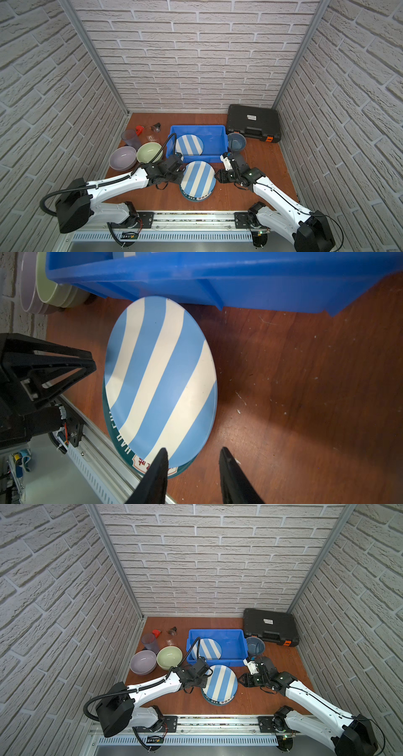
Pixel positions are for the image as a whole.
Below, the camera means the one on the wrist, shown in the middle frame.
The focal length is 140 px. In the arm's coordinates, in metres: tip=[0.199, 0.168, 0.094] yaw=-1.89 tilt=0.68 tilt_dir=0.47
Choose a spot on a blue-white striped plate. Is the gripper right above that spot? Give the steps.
Blue-white striped plate: pixel (161, 378)
Spot straight below the gripper: (228, 418)
Error right in the image ~ -0.077 m
Error up in the image ~ 0.045 m
Image right, in the arm's axes = (cos(yaw), sin(yaw)) = (cos(-1.89), sin(-1.89)) = (-0.314, -0.949)
Image up, in the arm's axes = (-sin(yaw), cos(yaw)) = (0.949, -0.314)
Move = error right * image right + error up * image up = -0.077 * (-0.314, -0.949) + 0.045 * (0.949, -0.314) = (0.067, 0.059) m
New position = tip + move = (0.199, 0.168) + (0.067, 0.059) = (0.266, 0.227) m
Distance to move = sqrt(0.067**2 + 0.059**2) = 0.089 m
Lined up (within 0.02 m)? 0.089 >= 0.02, so no
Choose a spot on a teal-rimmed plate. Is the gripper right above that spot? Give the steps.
Teal-rimmed plate: pixel (122, 443)
Spot straight below the gripper: (228, 418)
Error right in the image ~ -0.164 m
Error up in the image ~ -0.055 m
Image right, in the arm's axes = (cos(yaw), sin(yaw)) = (cos(-1.89), sin(-1.89)) = (-0.314, -0.949)
Image up, in the arm's axes = (-sin(yaw), cos(yaw)) = (0.949, -0.314)
Move = error right * image right + error up * image up = -0.164 * (-0.314, -0.949) + (-0.055) * (0.949, -0.314) = (-0.001, 0.173) m
New position = tip + move = (0.199, 0.168) + (-0.001, 0.173) = (0.198, 0.341) m
Distance to move = sqrt((-0.001)**2 + 0.173**2) = 0.173 m
Lined up (within 0.02 m)? 0.173 >= 0.02, so no
